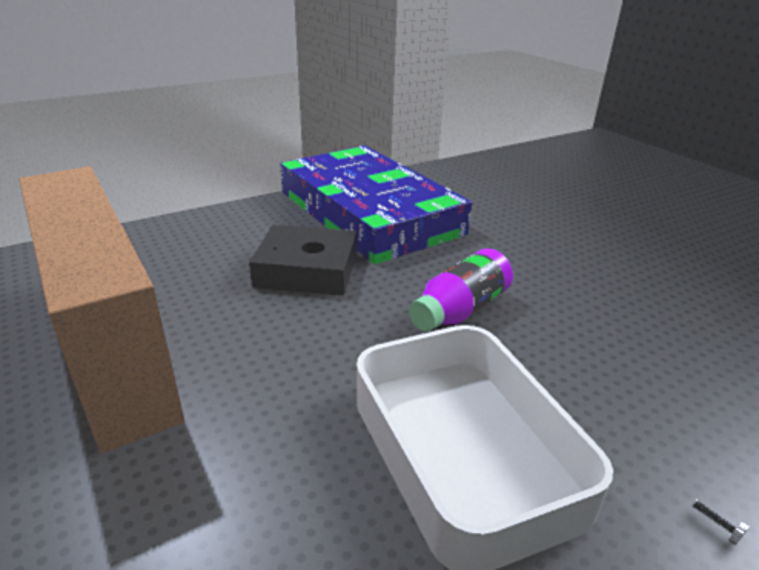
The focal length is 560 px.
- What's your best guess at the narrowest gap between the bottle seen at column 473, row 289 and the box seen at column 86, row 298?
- 21.1 cm.
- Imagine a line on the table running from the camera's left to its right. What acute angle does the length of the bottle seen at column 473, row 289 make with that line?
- 47°.
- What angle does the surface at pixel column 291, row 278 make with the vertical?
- 0°.
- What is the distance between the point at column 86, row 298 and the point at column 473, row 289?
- 31.9 cm.
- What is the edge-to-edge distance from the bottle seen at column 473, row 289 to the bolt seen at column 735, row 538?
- 22.4 cm.
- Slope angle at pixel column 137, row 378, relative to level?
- 90°.
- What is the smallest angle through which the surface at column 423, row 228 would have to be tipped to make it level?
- 90°.
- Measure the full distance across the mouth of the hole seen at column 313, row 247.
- 2.6 cm.
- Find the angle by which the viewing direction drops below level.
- 33°.
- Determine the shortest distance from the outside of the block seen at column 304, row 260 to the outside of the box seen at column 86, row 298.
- 11.3 cm.
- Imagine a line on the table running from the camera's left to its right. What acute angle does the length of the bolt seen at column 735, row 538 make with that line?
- 52°.
